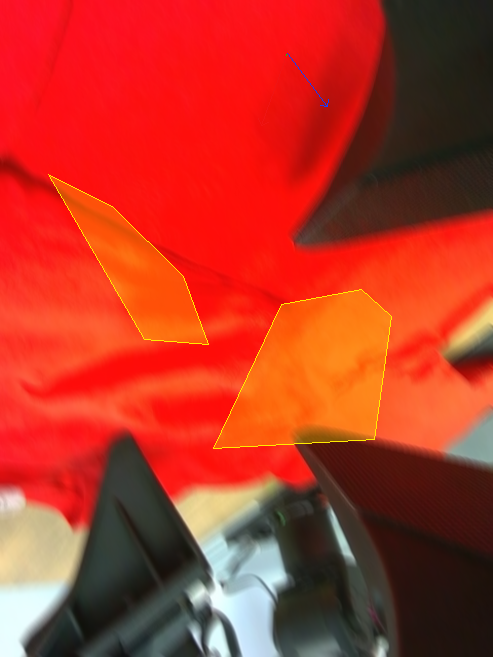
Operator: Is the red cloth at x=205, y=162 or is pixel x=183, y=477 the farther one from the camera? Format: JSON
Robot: {"estimate": "pixel x=183, y=477"}
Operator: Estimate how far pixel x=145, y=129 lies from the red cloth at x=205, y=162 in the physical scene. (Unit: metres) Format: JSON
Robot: {"estimate_m": 0.024}
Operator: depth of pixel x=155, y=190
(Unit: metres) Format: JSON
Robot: {"estimate_m": 0.152}
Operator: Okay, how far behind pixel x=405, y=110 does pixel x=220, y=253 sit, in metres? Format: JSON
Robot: {"estimate_m": 0.124}
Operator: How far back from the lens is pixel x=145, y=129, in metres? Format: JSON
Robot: {"estimate_m": 0.136}
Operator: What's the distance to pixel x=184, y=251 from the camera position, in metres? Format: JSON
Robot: {"estimate_m": 0.173}
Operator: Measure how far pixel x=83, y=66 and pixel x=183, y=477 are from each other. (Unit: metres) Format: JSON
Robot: {"estimate_m": 0.282}
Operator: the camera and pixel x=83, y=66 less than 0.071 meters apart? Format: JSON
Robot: {"estimate": false}
